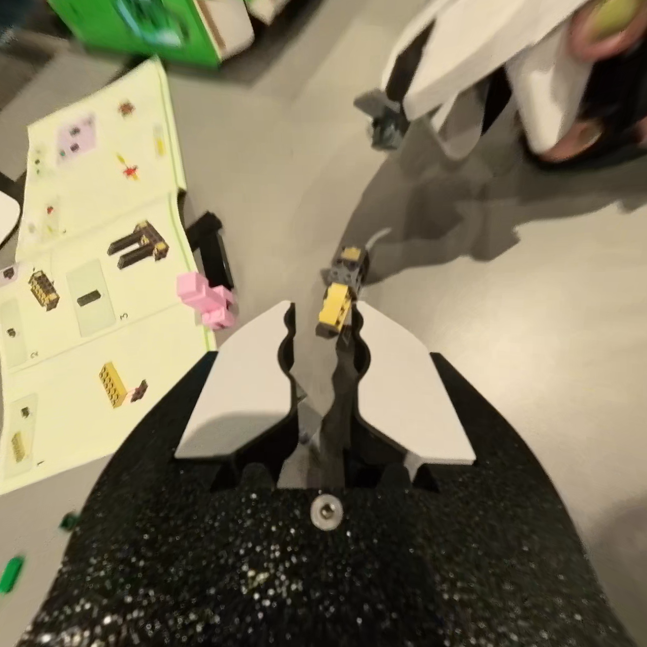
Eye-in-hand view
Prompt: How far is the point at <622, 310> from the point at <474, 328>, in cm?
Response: 7.0 cm.

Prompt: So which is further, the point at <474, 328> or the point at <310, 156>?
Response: The point at <310, 156>.

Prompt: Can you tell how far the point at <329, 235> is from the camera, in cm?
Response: 19.0 cm.

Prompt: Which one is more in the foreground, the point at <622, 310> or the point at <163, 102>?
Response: The point at <622, 310>.

